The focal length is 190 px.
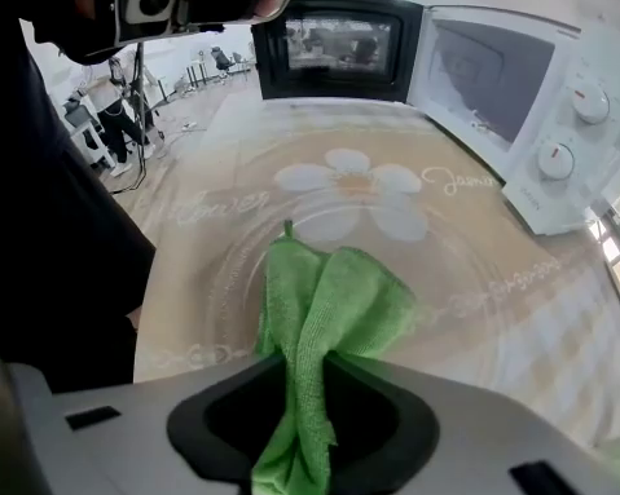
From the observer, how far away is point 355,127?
1.061 feet

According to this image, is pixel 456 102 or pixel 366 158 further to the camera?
pixel 456 102

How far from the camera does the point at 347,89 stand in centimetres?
38.3

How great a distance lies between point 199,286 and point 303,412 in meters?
0.123

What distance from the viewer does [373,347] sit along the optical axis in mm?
111

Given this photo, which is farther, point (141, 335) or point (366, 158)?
point (366, 158)

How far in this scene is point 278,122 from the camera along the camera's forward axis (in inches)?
13.46

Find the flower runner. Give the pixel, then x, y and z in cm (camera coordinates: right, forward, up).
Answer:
(346,182), at (4.2, 22.2, 7.6)

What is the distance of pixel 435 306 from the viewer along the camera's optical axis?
134mm

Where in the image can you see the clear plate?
[473,270]

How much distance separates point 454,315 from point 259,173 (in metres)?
0.254

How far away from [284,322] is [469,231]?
0.210m

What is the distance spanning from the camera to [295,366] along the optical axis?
96mm

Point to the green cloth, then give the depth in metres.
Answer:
[332,297], 0.113 metres

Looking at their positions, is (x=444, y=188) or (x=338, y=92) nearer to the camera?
(x=444, y=188)

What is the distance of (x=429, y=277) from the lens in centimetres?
14.9

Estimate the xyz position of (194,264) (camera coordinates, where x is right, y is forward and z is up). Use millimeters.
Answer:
(-104, 160, -14)

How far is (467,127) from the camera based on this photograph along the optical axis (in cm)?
27.1

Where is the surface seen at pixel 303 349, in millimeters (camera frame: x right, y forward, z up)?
(-3, 100, -57)

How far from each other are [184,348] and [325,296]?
0.366 ft
